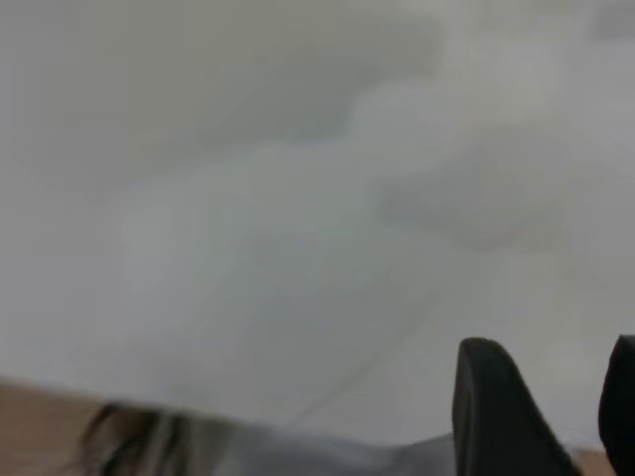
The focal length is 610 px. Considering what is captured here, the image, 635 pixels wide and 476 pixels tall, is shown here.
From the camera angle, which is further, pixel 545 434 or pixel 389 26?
pixel 389 26

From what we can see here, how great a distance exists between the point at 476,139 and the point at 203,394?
0.178 metres

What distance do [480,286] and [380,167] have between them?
0.089 meters

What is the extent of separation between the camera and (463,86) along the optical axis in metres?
0.253

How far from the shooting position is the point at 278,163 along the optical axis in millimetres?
252

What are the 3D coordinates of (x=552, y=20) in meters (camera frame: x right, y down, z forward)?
(0.092, -0.091, 0.247)

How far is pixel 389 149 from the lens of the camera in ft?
0.853

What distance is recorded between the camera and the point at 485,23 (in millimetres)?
242

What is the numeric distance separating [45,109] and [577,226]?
9.57 inches

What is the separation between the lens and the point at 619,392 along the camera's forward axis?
12.4cm

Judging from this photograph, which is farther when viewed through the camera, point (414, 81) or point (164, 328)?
point (164, 328)

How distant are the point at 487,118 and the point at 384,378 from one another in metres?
0.145

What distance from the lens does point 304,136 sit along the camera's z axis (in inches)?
9.80

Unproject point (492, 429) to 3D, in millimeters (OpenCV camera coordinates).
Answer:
(25, 27, 90)

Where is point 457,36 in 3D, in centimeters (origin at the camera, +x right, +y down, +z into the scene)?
(5.3, -8.3, 24.2)

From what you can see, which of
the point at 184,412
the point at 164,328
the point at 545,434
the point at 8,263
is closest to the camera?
the point at 545,434

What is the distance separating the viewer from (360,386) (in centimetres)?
32.3

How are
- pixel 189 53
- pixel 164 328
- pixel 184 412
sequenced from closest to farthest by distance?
pixel 189 53, pixel 164 328, pixel 184 412

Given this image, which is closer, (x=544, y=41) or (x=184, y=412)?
(x=544, y=41)

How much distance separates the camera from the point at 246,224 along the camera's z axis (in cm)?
26.3

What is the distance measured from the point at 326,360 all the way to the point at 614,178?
0.541ft

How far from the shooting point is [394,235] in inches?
11.08

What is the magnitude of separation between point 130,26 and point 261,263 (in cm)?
11.0
